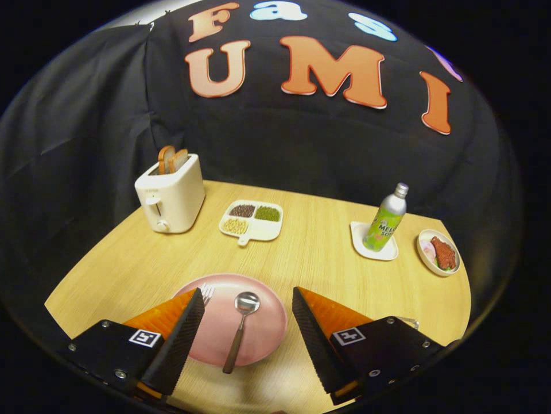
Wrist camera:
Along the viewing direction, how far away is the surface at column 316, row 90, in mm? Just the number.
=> 516
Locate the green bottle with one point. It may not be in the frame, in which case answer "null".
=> column 385, row 218
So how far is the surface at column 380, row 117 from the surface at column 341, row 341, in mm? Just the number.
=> 706
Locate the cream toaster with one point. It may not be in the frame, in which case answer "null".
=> column 171, row 198
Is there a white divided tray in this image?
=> yes
